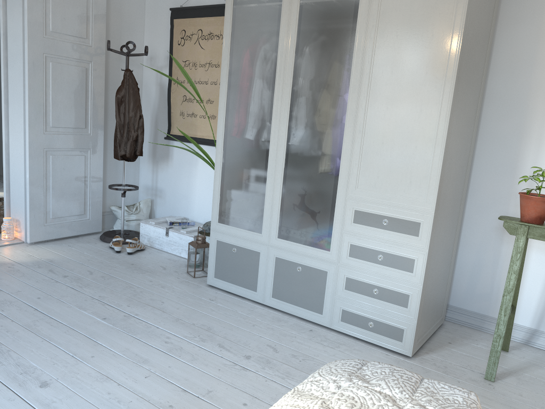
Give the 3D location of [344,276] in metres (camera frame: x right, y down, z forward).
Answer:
(0.40, 0.35, 2.62)

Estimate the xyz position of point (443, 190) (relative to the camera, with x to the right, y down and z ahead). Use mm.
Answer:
(864, -115, 2383)

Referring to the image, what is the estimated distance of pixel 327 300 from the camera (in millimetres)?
2699

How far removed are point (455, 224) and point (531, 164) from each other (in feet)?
1.78

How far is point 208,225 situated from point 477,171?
6.38ft

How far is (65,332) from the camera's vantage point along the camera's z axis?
2.40 meters

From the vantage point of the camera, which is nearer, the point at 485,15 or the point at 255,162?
the point at 485,15

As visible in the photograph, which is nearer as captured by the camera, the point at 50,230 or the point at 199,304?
the point at 199,304

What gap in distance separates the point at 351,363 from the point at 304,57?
15.6 ft

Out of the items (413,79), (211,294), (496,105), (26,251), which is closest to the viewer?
(413,79)

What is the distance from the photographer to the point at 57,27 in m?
3.62

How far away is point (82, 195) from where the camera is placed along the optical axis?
160 inches

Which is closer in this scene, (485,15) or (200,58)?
(485,15)

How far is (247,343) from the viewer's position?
2.46 metres

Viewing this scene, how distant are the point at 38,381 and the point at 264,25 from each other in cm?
506

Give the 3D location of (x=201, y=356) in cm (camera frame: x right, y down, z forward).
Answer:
(-34, 69, 228)

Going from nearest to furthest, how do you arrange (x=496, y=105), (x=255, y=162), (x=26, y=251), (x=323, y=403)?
(x=323, y=403), (x=496, y=105), (x=26, y=251), (x=255, y=162)

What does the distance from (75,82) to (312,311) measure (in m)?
2.67

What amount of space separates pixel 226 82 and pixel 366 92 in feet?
3.10

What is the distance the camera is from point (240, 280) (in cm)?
306

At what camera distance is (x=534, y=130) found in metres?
2.67

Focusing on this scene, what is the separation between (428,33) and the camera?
2.23 m

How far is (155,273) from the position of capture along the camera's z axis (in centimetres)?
338
